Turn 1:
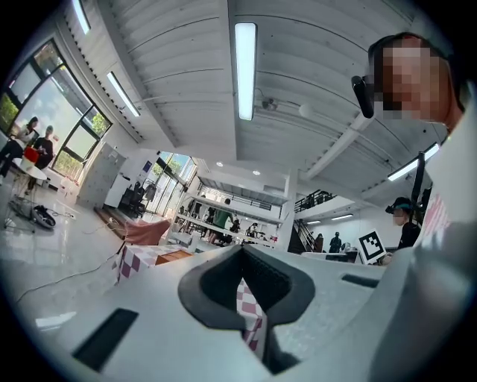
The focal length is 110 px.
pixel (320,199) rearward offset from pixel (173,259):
4.60 m
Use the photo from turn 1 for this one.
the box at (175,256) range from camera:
0.55 m
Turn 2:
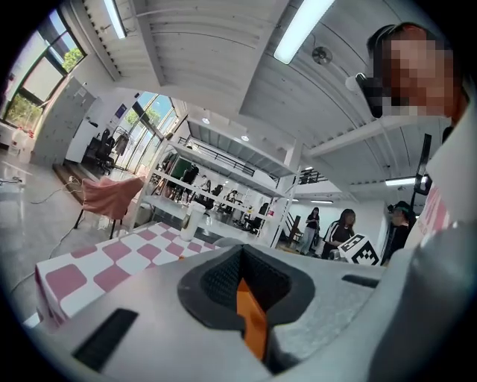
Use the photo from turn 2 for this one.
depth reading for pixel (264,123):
2.23 m
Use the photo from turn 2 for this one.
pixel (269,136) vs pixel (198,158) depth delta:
0.72 m
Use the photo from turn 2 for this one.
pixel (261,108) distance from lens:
1.95 m
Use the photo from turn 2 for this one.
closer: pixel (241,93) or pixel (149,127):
Pixel (241,93)
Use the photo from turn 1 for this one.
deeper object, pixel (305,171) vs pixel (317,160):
Pixel (305,171)
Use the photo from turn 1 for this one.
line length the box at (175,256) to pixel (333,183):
3.73 m
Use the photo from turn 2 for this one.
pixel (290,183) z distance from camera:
2.21 m
